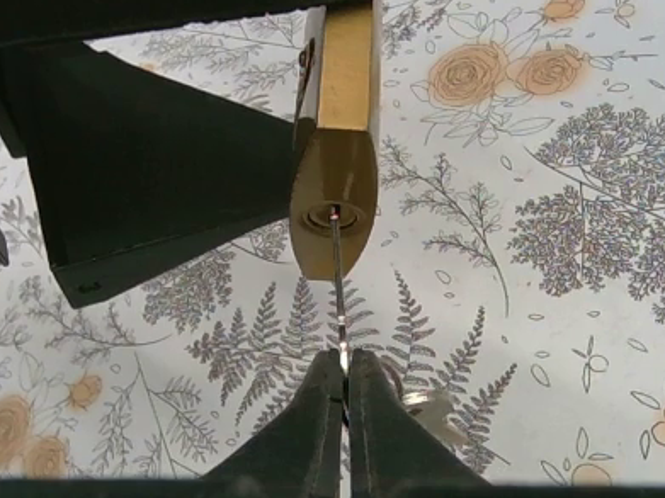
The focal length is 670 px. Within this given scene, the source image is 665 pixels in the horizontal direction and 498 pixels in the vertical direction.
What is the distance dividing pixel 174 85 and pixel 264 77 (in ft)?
0.73

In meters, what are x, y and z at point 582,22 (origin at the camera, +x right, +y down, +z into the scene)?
(0.117, -0.105, 0.312)

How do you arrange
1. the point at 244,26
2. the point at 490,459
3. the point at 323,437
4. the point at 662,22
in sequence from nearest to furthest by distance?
the point at 323,437 → the point at 490,459 → the point at 662,22 → the point at 244,26

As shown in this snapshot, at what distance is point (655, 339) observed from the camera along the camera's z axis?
0.23 metres

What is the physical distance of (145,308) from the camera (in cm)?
35.0

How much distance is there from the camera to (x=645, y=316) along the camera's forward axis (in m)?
0.24

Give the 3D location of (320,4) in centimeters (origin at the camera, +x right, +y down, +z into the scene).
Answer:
(-0.2, -4.1, 11.5)

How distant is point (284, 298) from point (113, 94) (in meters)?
0.15

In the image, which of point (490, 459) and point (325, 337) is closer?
point (490, 459)

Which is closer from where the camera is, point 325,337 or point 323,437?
point 323,437

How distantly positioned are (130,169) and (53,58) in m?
0.04

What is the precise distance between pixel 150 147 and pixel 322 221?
62 millimetres

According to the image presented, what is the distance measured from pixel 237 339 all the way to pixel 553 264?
0.481 ft

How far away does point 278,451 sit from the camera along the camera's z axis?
8.9cm

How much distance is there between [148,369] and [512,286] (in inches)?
7.10

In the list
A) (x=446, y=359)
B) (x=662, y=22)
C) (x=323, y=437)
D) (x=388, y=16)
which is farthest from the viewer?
(x=388, y=16)

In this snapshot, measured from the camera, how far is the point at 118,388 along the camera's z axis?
333mm

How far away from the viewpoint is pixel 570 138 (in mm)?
285

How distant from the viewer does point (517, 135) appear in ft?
0.98

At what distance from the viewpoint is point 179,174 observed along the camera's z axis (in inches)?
6.61

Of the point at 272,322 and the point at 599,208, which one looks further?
the point at 272,322

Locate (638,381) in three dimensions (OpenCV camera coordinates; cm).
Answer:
(10.7, 4.6, 22.6)

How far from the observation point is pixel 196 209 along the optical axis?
164 millimetres
